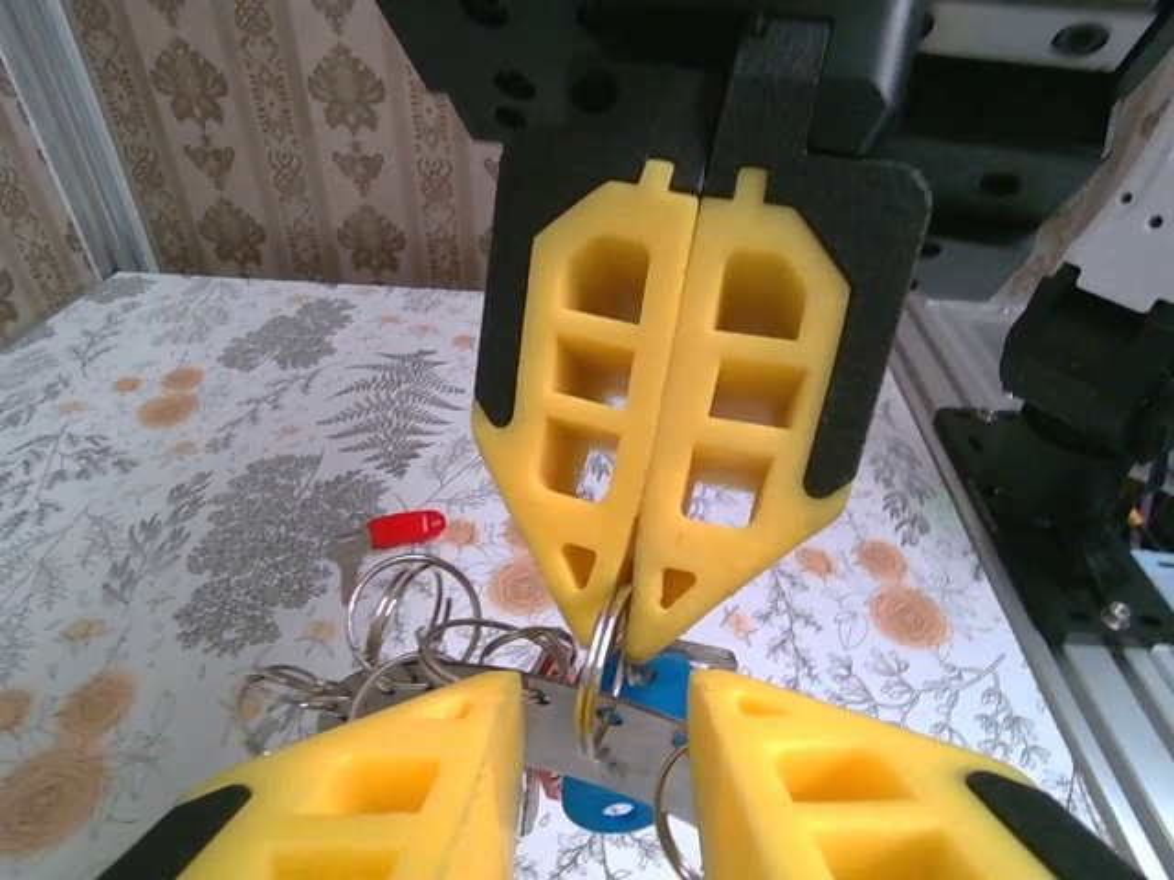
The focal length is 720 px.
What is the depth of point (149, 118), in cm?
64.6
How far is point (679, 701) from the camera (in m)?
0.116
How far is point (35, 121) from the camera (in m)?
0.621
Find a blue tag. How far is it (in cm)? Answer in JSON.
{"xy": [600, 811], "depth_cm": 12.3}
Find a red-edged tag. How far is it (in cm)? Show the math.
Location: (413, 527)
Edge pixels: (371, 535), (444, 520)
Size in the image = √((444 − 371)² + (535 − 520)²) = 75 px
Real size ≈ 4.2 cm
Depth = focal length × real size ÷ size in the image = 720 × 4.2 ÷ 75 = 40.3 cm
